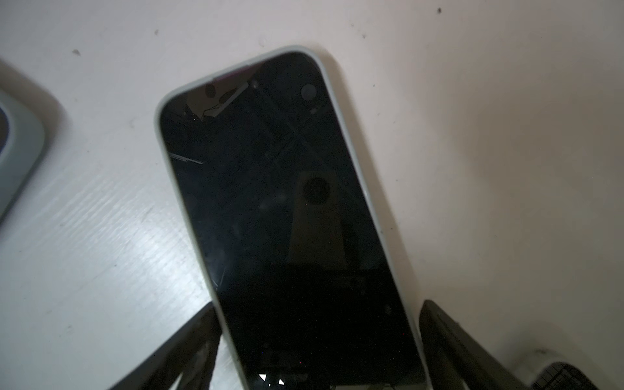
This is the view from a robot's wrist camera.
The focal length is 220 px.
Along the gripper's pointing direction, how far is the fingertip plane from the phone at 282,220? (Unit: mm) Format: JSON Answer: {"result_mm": 16}
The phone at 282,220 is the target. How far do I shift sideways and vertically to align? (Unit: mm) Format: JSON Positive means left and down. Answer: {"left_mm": 14, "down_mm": -35}
